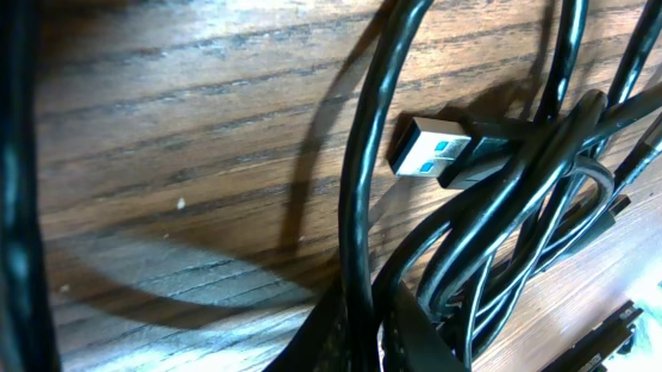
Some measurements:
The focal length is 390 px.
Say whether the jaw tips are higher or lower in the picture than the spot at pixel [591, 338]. higher
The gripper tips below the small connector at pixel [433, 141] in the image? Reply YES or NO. YES
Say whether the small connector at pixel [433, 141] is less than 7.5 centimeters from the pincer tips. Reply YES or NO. YES
